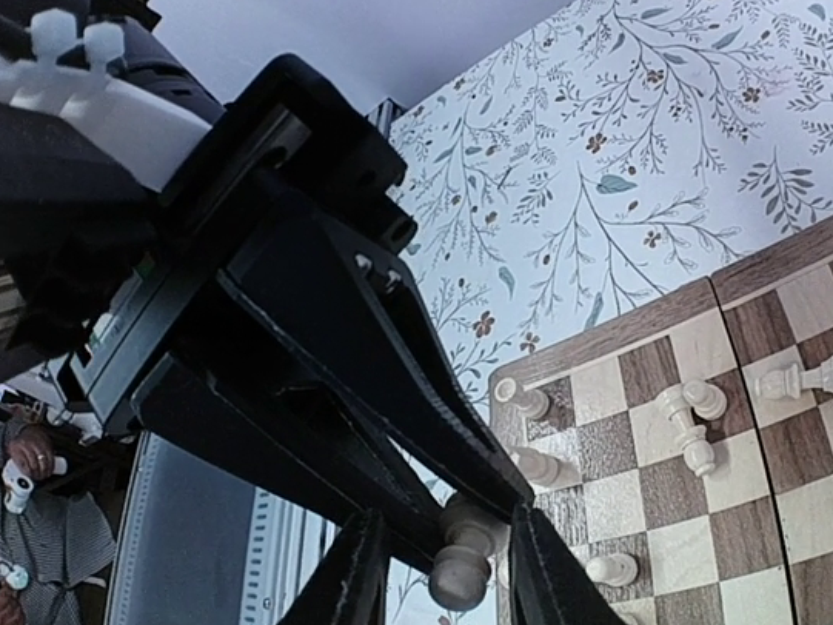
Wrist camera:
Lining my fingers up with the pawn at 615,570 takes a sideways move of 7.4 centimeters to the right.
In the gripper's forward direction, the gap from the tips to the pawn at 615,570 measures 5.2 centimeters.
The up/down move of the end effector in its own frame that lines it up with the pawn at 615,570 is 11.1 centimeters down.
